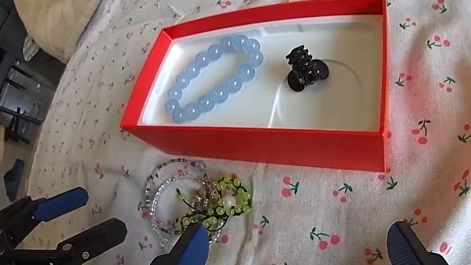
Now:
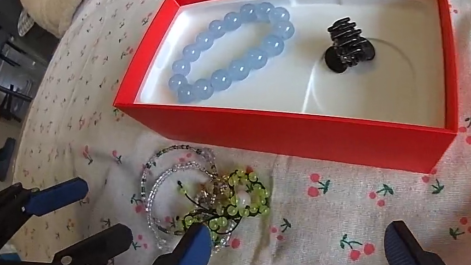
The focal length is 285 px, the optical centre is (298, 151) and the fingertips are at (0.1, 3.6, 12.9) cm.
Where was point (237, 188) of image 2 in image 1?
[225, 192]
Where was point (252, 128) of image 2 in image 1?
[230, 142]
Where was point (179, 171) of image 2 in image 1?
[177, 180]
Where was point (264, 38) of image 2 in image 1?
[239, 66]
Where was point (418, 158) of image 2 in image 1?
[362, 159]
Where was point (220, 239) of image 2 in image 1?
[212, 236]
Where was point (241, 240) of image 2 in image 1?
[229, 236]
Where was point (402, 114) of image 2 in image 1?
[349, 122]
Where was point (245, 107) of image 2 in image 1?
[225, 125]
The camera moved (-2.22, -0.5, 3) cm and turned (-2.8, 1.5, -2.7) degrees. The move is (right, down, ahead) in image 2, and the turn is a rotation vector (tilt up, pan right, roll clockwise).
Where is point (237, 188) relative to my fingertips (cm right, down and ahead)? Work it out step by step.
Match in image 1: (225, 192)
Lens distortion: too large to triangulate
Depth ≈ 16.7 cm
Right of the camera = (x − centre x) × depth / focal length = (237 − 298) × 16.7 / 285 = -3.6 cm
Down from the camera = (y − centre y) × depth / focal length = (188 − 151) × 16.7 / 285 = 2.2 cm
From the fingertips = (right, down, depth) − fingertips = (-3.6, 2.2, 16.7) − (0.1, 3.6, 12.9) = (-3.7, -1.4, 3.8) cm
Between the fingers? no
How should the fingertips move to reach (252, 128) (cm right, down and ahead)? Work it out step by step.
Match in image 1: (230, 142)
Lens distortion: too large to triangulate
Depth ≈ 13.0 cm
Right of the camera = (x − centre x) × depth / focal length = (252 − 298) × 13.0 / 285 = -2.1 cm
Down from the camera = (y − centre y) × depth / focal length = (128 − 151) × 13.0 / 285 = -1.0 cm
From the fingertips = (right, down, depth) − fingertips = (-2.1, -1.0, 13.0) − (0.1, 3.6, 12.9) = (-2.2, -4.6, 0.1) cm
Between the fingers? no
